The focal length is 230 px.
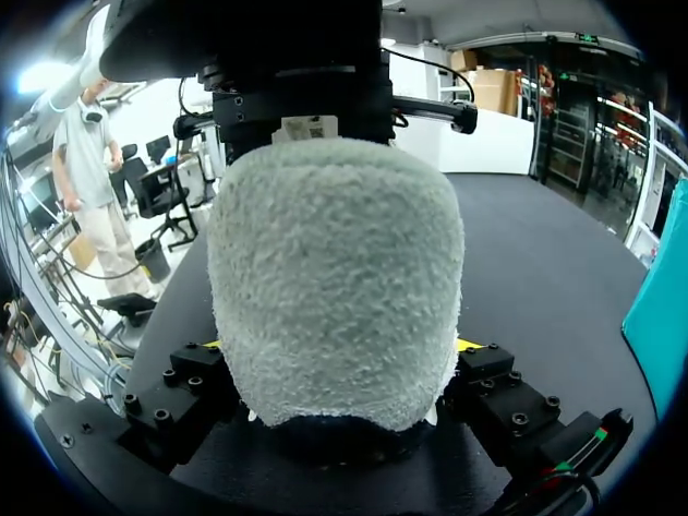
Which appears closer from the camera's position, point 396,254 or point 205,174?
point 396,254

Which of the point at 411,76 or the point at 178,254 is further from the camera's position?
the point at 411,76

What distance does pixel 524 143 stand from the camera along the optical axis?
37.7 centimetres

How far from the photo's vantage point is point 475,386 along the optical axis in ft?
0.190

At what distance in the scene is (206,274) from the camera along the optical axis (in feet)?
0.638

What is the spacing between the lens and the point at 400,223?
0.047 m

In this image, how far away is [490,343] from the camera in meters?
0.118

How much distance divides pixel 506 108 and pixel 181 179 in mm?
4136

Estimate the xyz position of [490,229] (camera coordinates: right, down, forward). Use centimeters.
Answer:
(16.8, -3.2, 22.6)

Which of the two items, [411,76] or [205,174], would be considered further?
[411,76]

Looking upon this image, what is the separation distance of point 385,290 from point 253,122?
0.288ft

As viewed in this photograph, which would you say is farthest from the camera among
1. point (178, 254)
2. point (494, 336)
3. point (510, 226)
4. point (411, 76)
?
point (411, 76)

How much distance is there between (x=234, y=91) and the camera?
0.220 feet

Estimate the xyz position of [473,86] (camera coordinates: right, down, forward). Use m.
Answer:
(2.041, -2.670, 2.438)

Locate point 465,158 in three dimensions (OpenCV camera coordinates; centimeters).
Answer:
(24.6, -20.0, 39.1)

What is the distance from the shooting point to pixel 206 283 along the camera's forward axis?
0.602ft

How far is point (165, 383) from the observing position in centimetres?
5.2

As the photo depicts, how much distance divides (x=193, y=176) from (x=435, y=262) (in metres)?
2.666

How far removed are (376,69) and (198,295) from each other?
0.666 feet

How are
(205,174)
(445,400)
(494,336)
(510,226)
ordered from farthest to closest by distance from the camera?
(205,174), (510,226), (494,336), (445,400)

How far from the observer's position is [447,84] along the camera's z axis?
3526mm

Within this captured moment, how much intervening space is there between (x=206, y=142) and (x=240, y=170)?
2.306 metres

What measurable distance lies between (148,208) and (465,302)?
6.738ft
